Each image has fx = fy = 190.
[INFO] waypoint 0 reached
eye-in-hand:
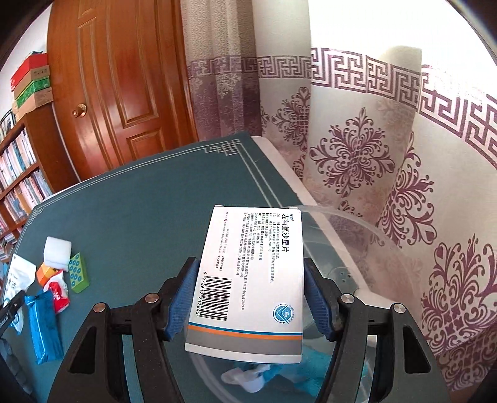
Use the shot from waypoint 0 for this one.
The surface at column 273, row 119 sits 37.8 centimetres from the camera.
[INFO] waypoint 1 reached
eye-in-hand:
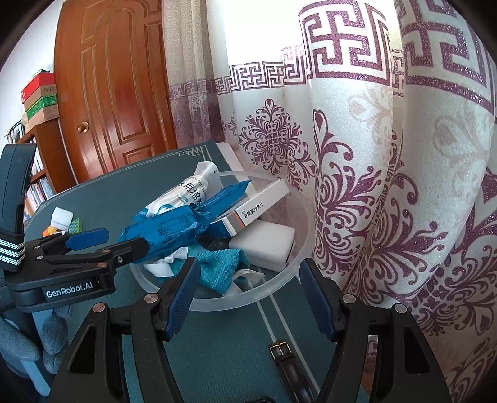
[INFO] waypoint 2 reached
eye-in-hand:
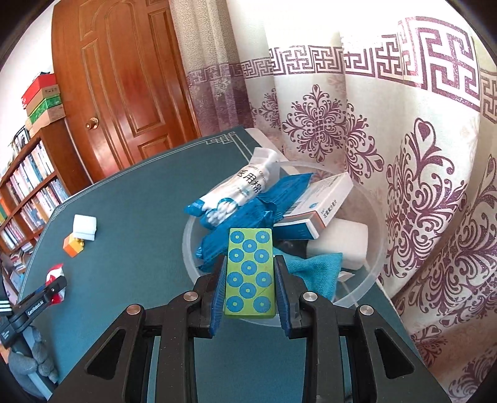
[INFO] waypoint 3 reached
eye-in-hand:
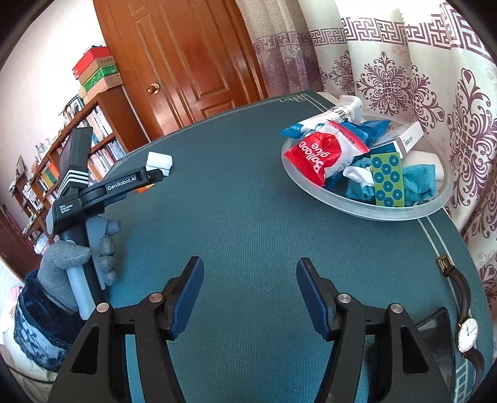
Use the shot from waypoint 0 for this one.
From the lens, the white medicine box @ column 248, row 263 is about 11.0 centimetres away.
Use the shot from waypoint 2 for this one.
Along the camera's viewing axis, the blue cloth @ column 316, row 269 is 13.8 centimetres out.
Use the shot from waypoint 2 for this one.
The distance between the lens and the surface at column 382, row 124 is 14.4 centimetres.
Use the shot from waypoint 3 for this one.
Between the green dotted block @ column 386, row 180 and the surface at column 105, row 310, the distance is 21.3 centimetres.
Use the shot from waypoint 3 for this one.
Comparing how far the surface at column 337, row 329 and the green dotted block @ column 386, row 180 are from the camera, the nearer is the surface at column 337, row 329.
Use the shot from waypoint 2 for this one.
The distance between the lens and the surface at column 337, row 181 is 19.4 centimetres.
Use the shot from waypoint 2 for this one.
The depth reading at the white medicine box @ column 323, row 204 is 17.3 centimetres.
